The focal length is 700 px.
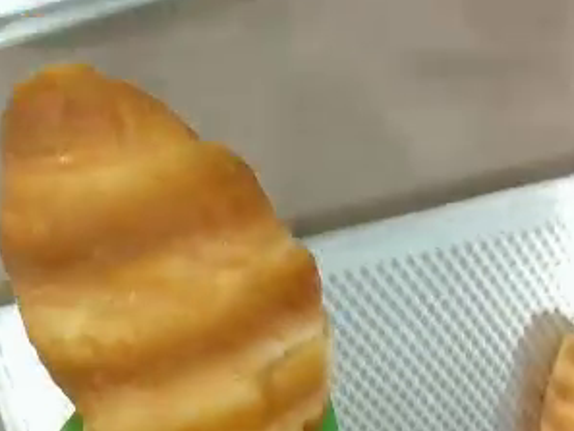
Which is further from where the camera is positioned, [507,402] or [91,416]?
[507,402]

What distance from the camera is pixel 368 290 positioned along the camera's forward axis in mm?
353

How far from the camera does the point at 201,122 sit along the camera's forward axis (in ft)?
1.03

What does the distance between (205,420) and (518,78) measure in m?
0.29

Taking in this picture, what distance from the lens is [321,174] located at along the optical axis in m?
0.33

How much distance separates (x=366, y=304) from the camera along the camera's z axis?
0.35 m

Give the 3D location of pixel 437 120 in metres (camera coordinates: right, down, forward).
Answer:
(0.074, -0.046, 0.336)

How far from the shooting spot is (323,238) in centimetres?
33.7

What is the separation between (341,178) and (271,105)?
1.93 inches

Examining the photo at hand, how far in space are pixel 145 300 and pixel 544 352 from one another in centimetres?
34.0

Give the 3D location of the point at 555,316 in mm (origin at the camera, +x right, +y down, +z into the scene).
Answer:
(156, 57, 382)

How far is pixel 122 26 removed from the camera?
29.5cm

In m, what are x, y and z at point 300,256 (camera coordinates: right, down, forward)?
(0.002, 0.007, 0.121)

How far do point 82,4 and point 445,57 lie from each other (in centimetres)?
17.2

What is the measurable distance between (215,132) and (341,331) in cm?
12.2

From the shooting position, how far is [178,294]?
104mm

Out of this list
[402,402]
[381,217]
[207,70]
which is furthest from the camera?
[402,402]

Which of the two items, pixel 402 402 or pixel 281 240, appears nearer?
pixel 281 240

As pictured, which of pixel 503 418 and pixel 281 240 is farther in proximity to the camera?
pixel 503 418

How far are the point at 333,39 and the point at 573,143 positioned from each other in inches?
5.66

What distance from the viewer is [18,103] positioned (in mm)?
109

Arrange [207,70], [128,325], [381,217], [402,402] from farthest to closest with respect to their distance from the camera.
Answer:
[402,402], [381,217], [207,70], [128,325]

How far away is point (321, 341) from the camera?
0.406 ft
